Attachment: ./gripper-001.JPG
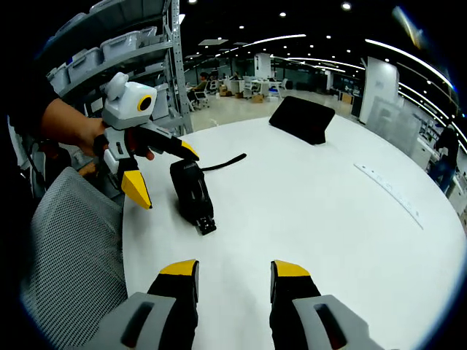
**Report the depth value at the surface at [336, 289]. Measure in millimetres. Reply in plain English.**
Looks like 134 millimetres.

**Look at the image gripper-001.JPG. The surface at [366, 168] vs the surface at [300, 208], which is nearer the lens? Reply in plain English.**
The nearer one is the surface at [300, 208].

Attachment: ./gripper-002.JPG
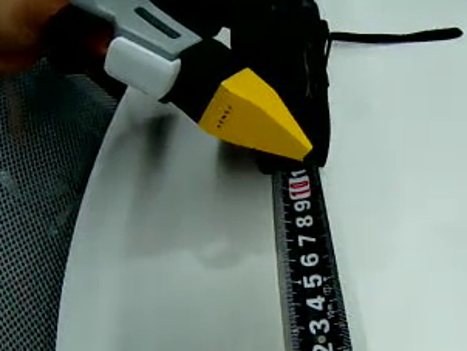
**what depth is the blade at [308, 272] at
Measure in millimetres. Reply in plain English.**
Estimated at 130 millimetres.

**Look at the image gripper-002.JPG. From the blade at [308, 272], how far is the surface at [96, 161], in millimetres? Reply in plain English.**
Close to 196 millimetres.

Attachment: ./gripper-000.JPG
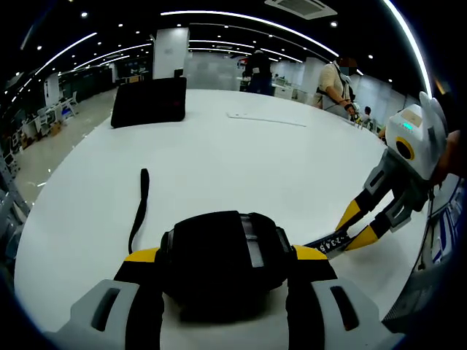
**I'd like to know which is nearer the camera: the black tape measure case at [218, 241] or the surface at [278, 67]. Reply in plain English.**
The black tape measure case at [218, 241], I think.

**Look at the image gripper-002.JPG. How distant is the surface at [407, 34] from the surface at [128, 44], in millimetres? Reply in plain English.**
~239 millimetres

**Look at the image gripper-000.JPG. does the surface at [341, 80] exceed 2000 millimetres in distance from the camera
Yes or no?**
No

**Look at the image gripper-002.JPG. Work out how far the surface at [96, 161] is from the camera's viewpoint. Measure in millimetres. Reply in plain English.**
252 millimetres.

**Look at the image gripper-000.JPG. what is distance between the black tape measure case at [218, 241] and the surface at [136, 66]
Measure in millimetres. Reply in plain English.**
It's about 5495 millimetres.

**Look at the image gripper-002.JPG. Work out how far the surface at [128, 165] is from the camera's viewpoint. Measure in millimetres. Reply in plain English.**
About 232 millimetres.

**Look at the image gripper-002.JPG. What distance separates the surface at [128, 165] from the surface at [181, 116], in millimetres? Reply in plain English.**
I get 54 millimetres.

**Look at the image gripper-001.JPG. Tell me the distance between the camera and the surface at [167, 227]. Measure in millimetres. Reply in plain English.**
Its depth is about 229 millimetres.

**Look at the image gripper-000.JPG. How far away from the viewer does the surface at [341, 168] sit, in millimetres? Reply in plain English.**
I'd say 318 millimetres.

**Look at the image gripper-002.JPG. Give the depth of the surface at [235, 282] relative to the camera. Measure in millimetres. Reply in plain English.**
It's roughly 153 millimetres from the lens.

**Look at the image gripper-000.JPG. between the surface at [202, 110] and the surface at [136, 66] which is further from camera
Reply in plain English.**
It's the surface at [136, 66].

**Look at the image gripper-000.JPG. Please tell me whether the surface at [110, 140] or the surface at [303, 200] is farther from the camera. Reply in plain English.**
It's the surface at [110, 140].

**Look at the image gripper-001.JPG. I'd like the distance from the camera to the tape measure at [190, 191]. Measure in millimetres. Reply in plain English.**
It's roughly 230 millimetres from the lens.

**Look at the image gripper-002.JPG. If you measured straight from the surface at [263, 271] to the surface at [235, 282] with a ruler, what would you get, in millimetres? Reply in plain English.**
Approximately 15 millimetres.

